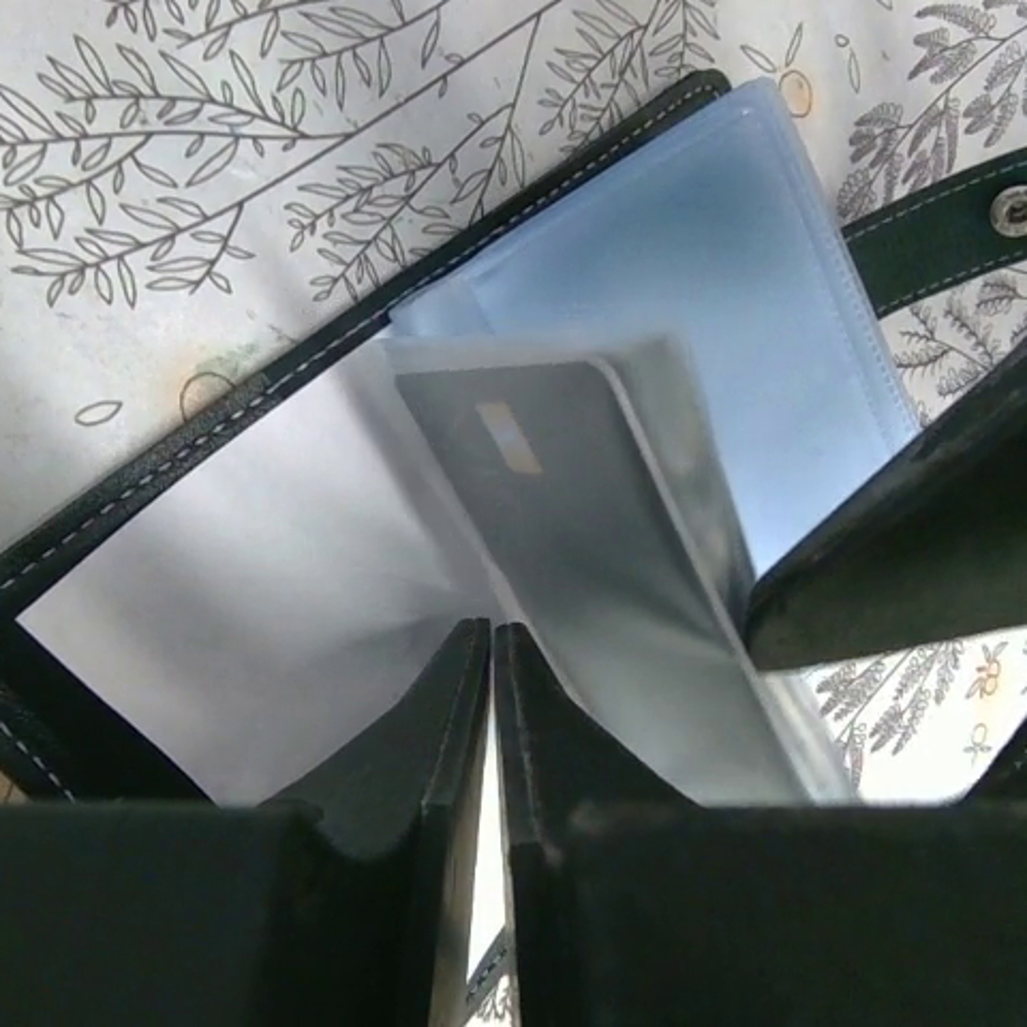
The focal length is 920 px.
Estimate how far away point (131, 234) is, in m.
0.12
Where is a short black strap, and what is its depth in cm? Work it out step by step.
Pixel: (963, 212)
Opposite edges: (953, 173), (991, 271)
Size in the image = sqrt((991 - 953)^2 + (271 - 173)^2) = 105 px
Real size ≈ 2.4 cm
Depth = focal length * real size / size in the image = 920 * 2.4 / 105 = 21.0 cm
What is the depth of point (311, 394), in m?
0.14
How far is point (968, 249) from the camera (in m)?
0.20
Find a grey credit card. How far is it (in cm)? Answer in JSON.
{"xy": [544, 461], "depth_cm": 11.9}
